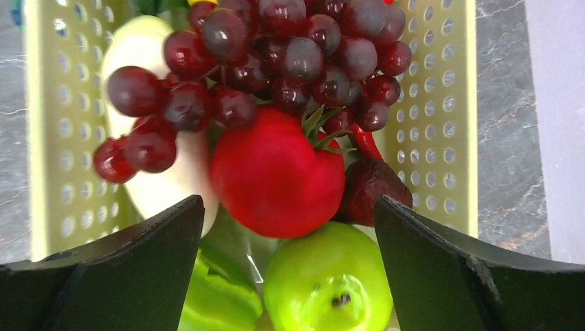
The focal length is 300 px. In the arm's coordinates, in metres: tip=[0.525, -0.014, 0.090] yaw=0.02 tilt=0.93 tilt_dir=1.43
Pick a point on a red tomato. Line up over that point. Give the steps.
Red tomato: pixel (276, 176)
Spot straight below the gripper: (287, 199)
Gap right in the image ≈ -0.007 m
Gap up in the image ≈ 0.012 m
Image right, in the arm's axes = (cos(yaw), sin(yaw)) = (cos(0.02), sin(0.02)) = (1.000, 0.020)
Image up, in the arm's axes = (-sin(yaw), cos(yaw)) = (-0.020, 1.000)
Move = gap right × image right + gap up × image up = -0.007 × (1.000, 0.020) + 0.012 × (-0.020, 1.000) = (-0.007, 0.012) m
Goal = tip + move = (0.525, -0.014) + (-0.007, 0.012) = (0.518, -0.002) m
Distance to move = √((-0.007)² + 0.012²) = 0.014 m
Lined up before the move (within 0.02 m)? 0.014 < 0.02, so yes
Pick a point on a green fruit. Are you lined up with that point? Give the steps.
Green fruit: pixel (328, 279)
Spot straight below the gripper: (287, 199)
Gap right in the image ≈ 0.022 m
Gap up in the image ≈ -0.042 m
Image right, in the arm's axes = (cos(yaw), sin(yaw)) = (cos(0.02), sin(0.02)) = (1.000, 0.020)
Image up, in the arm's axes = (-sin(yaw), cos(yaw)) = (-0.020, 1.000)
Move = gap right × image right + gap up × image up = 0.022 × (1.000, 0.020) + (-0.042) × (-0.020, 1.000) = (0.023, -0.042) m
Goal = tip + move = (0.525, -0.014) + (0.023, -0.042) = (0.548, -0.056) m
Distance to move = √(0.023² + (-0.042)²) = 0.048 m
Lined up (within 0.02 m)? 0.048 ≥ 0.02, so no
